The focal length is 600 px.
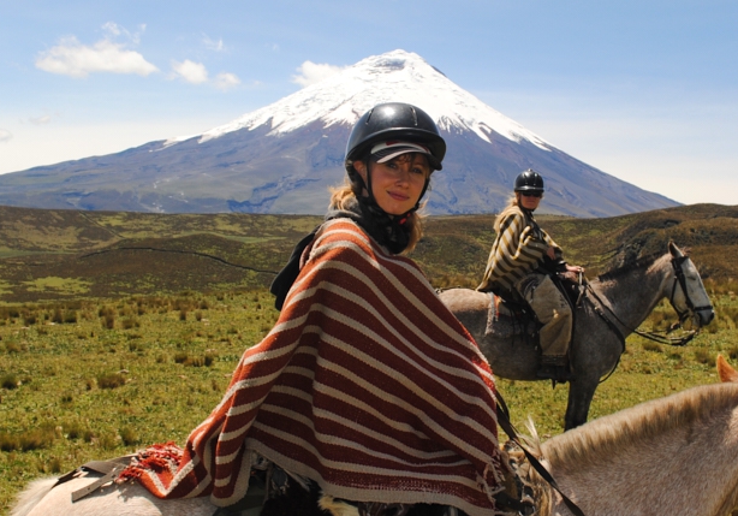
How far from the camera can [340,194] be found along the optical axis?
116 inches

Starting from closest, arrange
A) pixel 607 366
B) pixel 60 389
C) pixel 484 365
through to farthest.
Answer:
pixel 484 365, pixel 607 366, pixel 60 389

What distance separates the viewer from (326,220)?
9.22 feet

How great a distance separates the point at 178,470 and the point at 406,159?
5.70 ft

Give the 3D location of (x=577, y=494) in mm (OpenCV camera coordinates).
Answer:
(1063, 1198, 3117)

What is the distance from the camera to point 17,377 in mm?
13419

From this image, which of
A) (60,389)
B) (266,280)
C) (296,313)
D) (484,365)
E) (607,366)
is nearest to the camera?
(296,313)

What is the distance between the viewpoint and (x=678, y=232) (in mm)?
57220

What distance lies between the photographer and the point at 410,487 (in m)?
2.57

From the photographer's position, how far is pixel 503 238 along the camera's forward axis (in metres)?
8.92

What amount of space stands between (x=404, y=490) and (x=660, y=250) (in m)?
9.04

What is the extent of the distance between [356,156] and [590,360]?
6.93m

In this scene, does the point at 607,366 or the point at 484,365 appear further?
the point at 607,366

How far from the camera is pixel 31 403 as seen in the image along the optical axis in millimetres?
11702

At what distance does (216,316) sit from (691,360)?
1472cm

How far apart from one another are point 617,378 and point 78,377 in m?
12.0

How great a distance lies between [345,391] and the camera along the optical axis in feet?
8.40

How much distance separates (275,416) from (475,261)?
222ft

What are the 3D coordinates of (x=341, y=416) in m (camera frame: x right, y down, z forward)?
(-0.11, 0.66, 2.56)

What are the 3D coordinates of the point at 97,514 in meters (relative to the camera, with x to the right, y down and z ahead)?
(-1.14, 1.08, 2.66)

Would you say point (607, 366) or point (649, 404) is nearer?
point (649, 404)

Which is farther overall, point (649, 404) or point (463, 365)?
point (649, 404)

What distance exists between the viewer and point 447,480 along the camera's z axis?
262 centimetres
